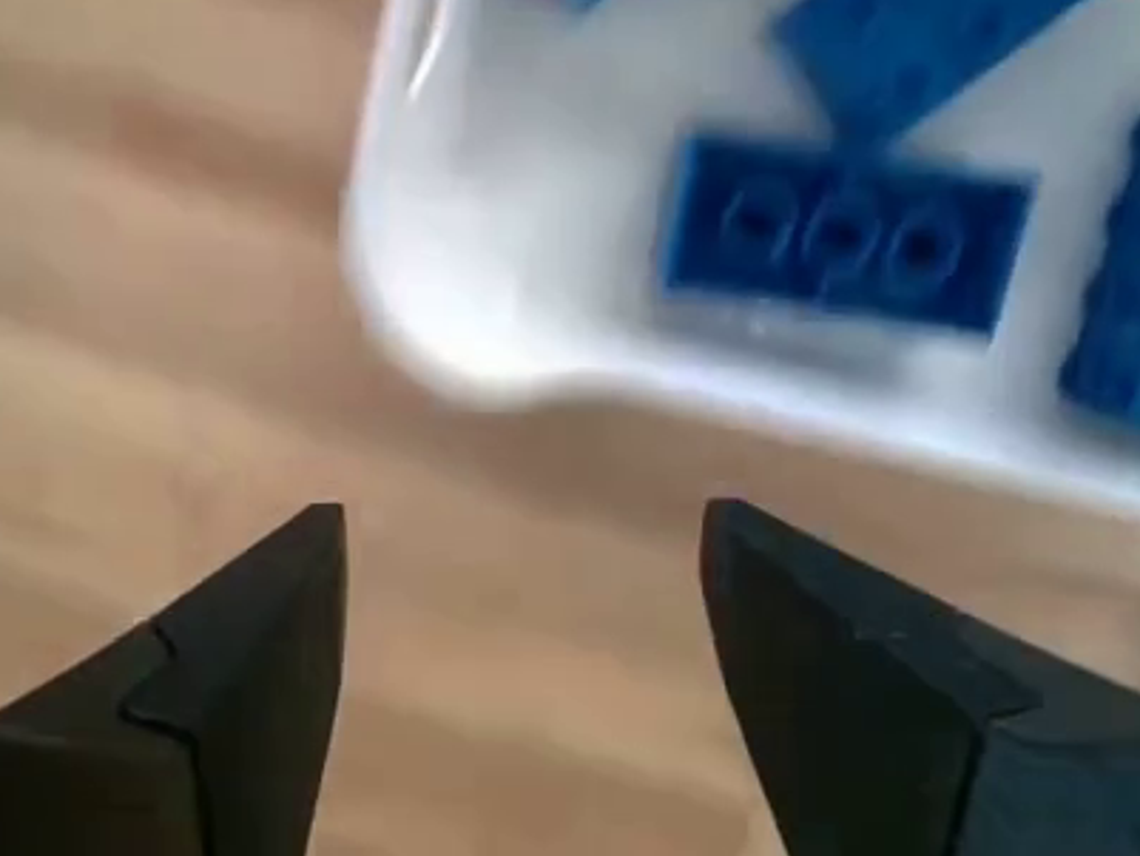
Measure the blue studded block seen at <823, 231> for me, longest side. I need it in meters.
I make the blue studded block seen at <823, 231> about 0.06 m.

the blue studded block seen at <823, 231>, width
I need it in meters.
Close to 0.03 m.

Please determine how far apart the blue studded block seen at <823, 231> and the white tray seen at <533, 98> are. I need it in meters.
That's roughly 0.07 m.

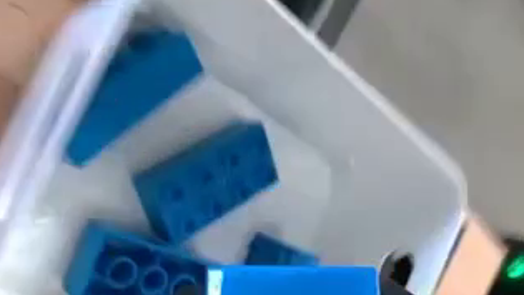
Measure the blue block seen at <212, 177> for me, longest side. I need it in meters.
I make the blue block seen at <212, 177> about 0.07 m.

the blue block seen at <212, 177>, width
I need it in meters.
Close to 0.03 m.

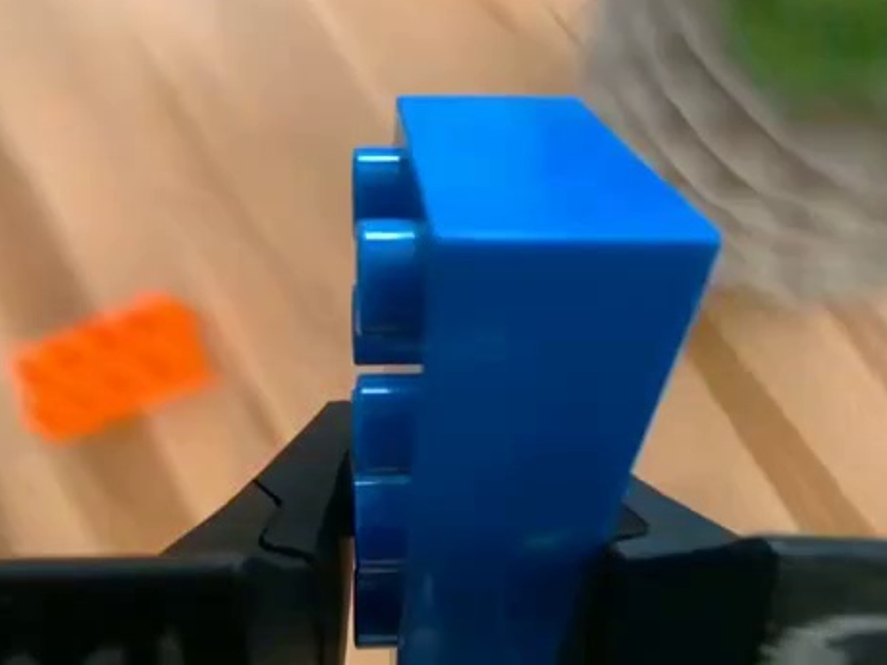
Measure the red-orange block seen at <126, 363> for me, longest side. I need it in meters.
I make the red-orange block seen at <126, 363> about 0.07 m.

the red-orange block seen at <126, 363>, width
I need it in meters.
Close to 0.04 m.

